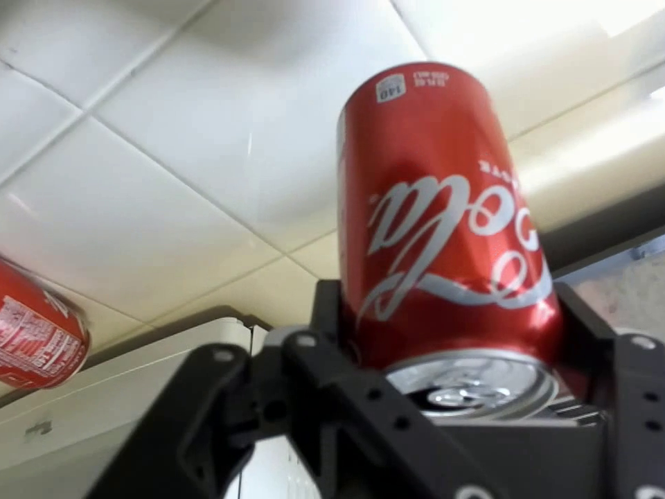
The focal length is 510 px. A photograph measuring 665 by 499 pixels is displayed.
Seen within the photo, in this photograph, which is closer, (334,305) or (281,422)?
(281,422)

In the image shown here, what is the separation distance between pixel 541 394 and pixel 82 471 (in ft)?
1.281

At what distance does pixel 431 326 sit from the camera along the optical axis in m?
0.124

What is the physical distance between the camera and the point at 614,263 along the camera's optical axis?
0.295 metres

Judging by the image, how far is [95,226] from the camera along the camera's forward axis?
0.331m

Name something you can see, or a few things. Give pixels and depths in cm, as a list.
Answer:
- red can (431, 174): 14.6 cm

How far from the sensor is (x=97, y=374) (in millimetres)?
433

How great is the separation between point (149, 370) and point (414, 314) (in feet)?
1.077

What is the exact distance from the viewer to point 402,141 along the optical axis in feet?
0.514

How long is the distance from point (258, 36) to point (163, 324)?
0.277 meters

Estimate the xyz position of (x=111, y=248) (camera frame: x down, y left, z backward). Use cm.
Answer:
(-0.1, 15.0, -34.9)

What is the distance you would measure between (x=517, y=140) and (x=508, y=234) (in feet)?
0.545

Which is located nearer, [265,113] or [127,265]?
[265,113]

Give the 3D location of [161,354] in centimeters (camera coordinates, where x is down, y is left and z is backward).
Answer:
(8.2, 13.4, -40.2)

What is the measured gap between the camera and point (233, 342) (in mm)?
379

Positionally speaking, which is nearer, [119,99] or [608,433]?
[608,433]

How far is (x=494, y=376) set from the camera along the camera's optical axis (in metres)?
0.126

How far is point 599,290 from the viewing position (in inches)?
11.46
